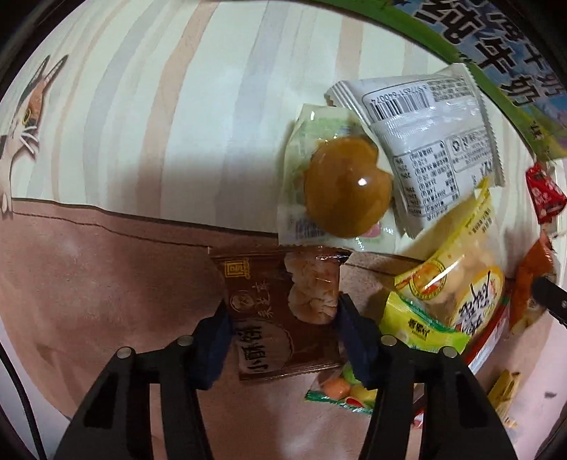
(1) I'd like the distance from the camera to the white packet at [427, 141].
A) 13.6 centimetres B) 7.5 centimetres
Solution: B
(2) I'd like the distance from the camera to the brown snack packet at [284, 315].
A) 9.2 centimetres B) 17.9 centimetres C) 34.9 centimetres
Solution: A
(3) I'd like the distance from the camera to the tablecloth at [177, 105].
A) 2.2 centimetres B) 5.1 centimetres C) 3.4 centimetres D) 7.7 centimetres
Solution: D
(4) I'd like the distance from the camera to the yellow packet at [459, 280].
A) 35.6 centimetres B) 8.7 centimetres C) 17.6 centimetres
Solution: B
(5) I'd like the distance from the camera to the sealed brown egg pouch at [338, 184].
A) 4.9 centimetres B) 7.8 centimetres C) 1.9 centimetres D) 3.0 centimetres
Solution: B
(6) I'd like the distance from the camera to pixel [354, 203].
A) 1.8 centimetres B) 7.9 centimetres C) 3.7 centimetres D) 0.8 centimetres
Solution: B
